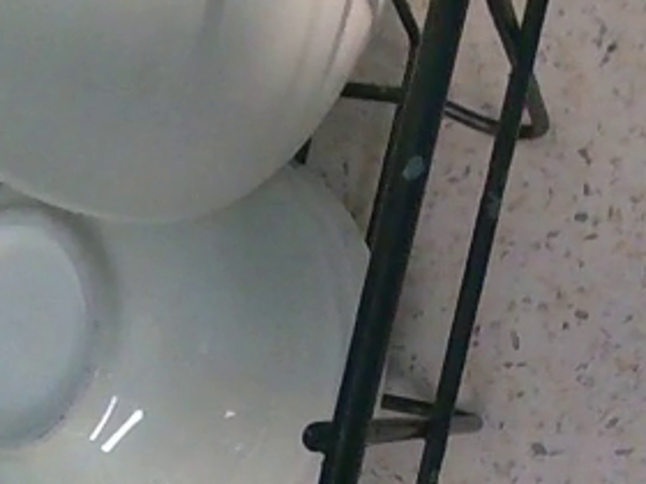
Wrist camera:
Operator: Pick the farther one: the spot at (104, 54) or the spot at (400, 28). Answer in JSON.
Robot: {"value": "spot at (400, 28)"}
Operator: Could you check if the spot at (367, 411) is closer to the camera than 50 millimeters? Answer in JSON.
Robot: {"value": false}
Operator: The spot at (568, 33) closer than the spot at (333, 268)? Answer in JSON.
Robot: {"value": false}
